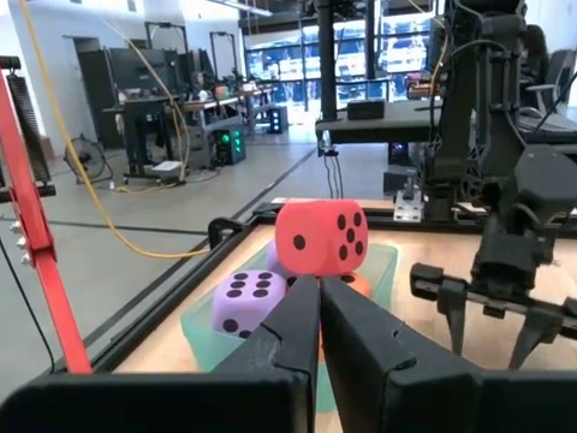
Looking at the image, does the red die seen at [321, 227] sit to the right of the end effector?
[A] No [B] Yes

[B] Yes

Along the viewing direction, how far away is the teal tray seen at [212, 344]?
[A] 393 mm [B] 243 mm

[A] 393 mm

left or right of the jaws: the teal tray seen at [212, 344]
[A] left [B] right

[A] left

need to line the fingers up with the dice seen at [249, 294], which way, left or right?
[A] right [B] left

[B] left

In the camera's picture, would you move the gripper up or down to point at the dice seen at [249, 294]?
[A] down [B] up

[A] down

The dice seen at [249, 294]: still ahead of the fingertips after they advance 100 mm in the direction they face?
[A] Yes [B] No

[A] Yes

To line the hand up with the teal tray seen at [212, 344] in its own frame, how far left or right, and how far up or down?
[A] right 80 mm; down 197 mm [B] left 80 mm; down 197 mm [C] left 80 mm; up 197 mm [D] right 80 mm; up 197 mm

[B] left 80 mm; down 197 mm

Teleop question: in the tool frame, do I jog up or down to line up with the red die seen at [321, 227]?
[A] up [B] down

[B] down

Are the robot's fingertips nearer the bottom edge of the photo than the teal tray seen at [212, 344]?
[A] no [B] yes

[A] no

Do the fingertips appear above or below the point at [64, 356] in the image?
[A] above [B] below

[A] above

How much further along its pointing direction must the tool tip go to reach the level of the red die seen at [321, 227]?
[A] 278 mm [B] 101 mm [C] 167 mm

[A] 278 mm

